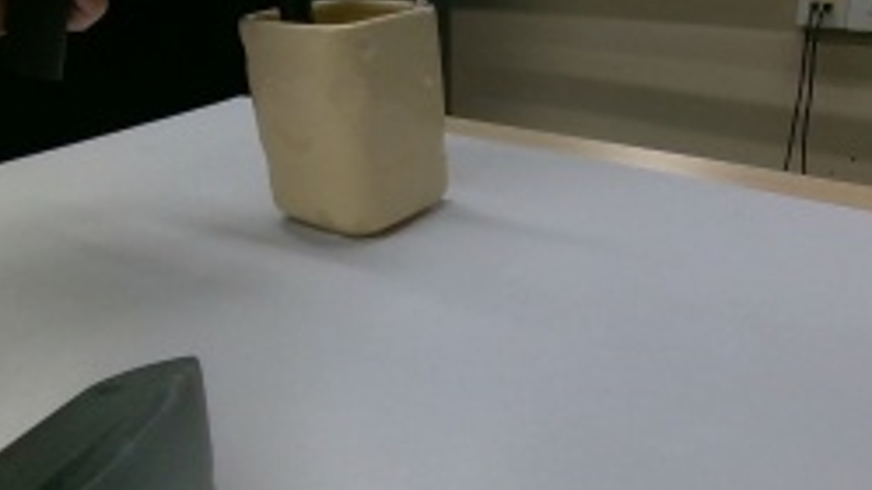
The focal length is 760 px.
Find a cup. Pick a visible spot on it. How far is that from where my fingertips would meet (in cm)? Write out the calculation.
Where the fingertips would meet: pixel (570, 376), depth ≈ 11.2 cm
Cup: pixel (344, 71), depth ≈ 35.8 cm
Forward = object depth - fingertip depth = 35.8 - 11.2 = 24.6 cm
Right of the fingertips ≈ -8.6 cm
Down from the fingertips ≈ -12.9 cm
Distance = √(forward² + right² + down²) = √(24.6² + (-8.6)² + (-12.9)²) = 29.1 cm
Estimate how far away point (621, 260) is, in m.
0.373
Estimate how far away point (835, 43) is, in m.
1.365
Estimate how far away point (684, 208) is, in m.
0.429
